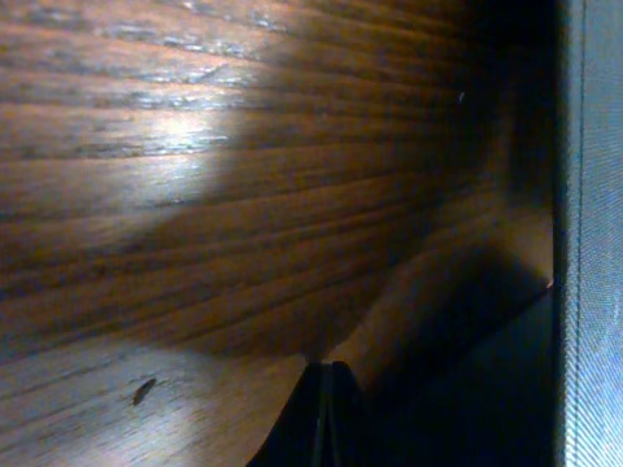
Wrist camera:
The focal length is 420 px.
Estimate how far from the lens the point at column 204, row 239 is.
Options: 1.3 inches | 4.6 inches | 2.4 inches | 8.9 inches
Answer:
2.4 inches
Given the point at column 25, row 20 and the point at column 461, row 292, return the one farther from the camera.
Options: the point at column 461, row 292 | the point at column 25, row 20
Answer:
the point at column 461, row 292
I'm trying to figure out if the point at column 253, row 380 or the point at column 181, row 209 is closer to the camera. Which?
Options: the point at column 181, row 209 | the point at column 253, row 380
Answer:
the point at column 181, row 209
I'd like the distance from the camera to the point at column 197, row 125.
Options: 1.2 inches | 2.0 inches | 0.7 inches
Answer:
2.0 inches
How far is the point at column 414, row 145 from me, looking through this camera?
Options: 1.6 inches | 3.3 inches
Answer:
3.3 inches
dist the point at column 414, row 145 to the point at column 461, row 292?
Options: 2.1 inches | 4.9 inches | 1.3 inches | 3.2 inches
Answer:
3.2 inches
